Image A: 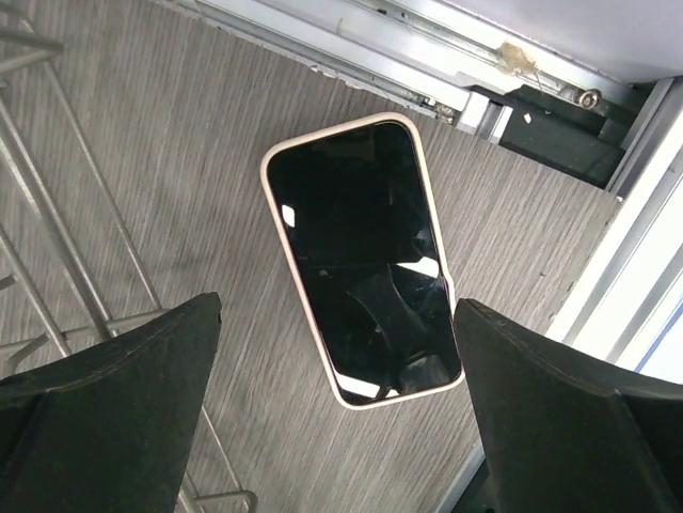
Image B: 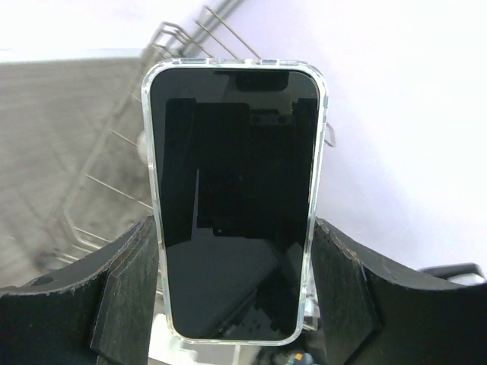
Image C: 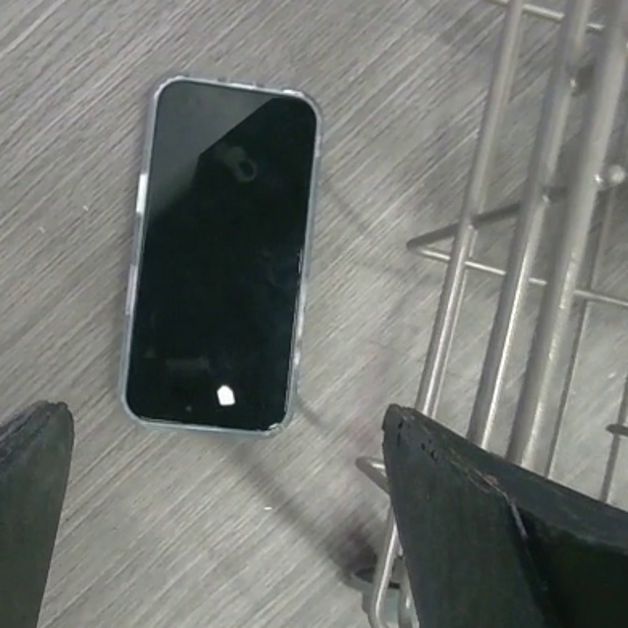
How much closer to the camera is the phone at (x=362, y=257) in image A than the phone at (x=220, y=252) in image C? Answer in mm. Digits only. 61
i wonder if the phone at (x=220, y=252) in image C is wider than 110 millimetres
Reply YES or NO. NO.
